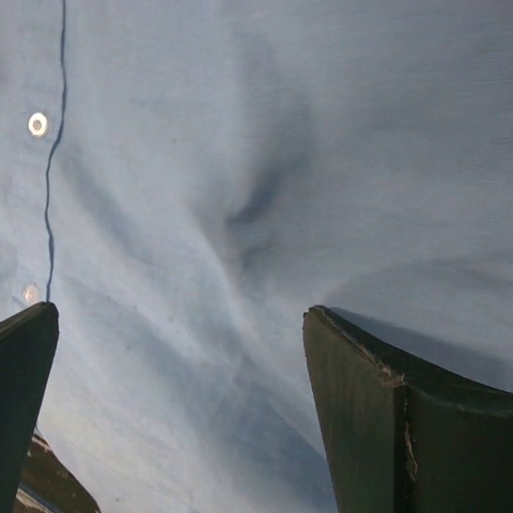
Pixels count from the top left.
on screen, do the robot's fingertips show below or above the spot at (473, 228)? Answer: Below
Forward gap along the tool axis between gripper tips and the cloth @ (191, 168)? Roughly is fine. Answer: Approximately 0.06 meters
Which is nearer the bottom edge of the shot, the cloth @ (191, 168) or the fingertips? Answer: The fingertips
